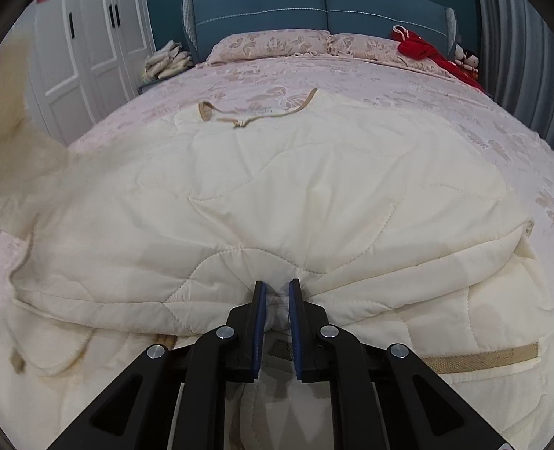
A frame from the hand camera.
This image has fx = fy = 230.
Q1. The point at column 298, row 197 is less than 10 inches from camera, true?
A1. yes

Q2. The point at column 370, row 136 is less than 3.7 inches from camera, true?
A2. no

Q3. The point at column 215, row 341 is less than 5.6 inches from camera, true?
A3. yes

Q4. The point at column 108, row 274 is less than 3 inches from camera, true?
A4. no

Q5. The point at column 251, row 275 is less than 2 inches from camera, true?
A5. no

